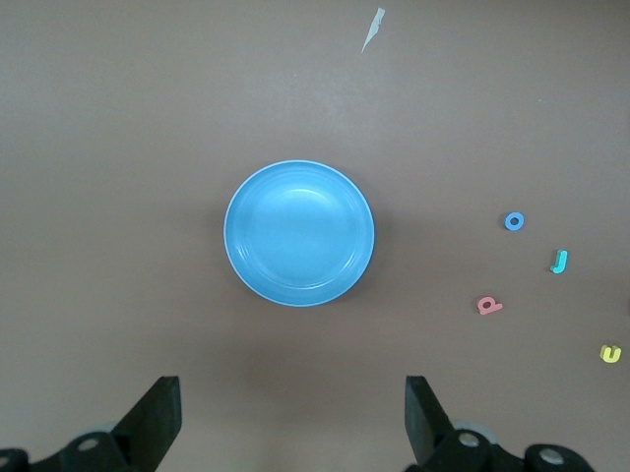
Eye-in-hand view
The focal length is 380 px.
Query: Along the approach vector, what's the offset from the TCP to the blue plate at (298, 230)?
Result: The blue plate at (298, 230) is 360 millimeters ahead.
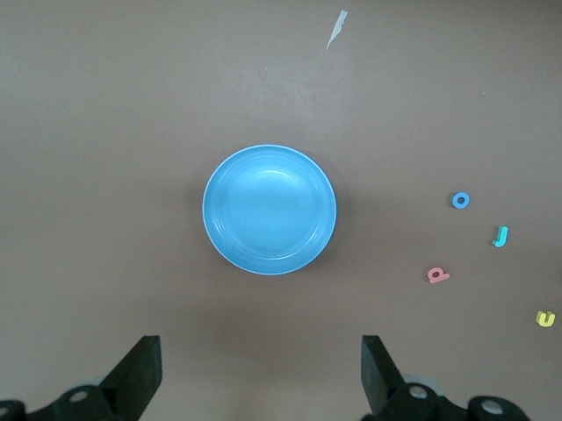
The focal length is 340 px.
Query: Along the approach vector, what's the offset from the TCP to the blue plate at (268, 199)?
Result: The blue plate at (268, 199) is 360 millimeters ahead.
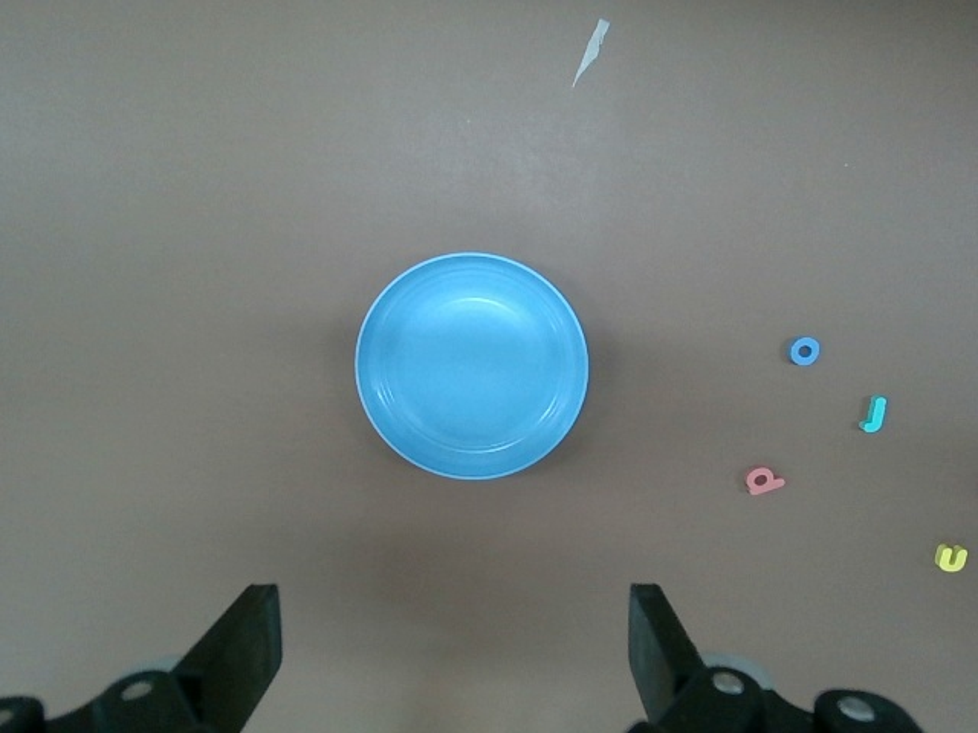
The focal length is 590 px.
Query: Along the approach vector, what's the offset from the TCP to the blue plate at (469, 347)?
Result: The blue plate at (469, 347) is 360 millimeters ahead.
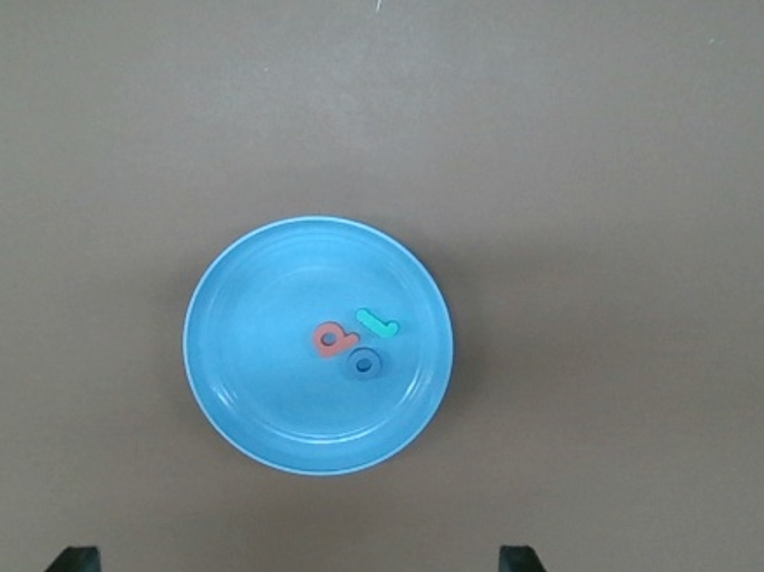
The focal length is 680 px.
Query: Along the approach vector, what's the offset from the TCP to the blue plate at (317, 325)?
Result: The blue plate at (317, 325) is 349 millimeters ahead.
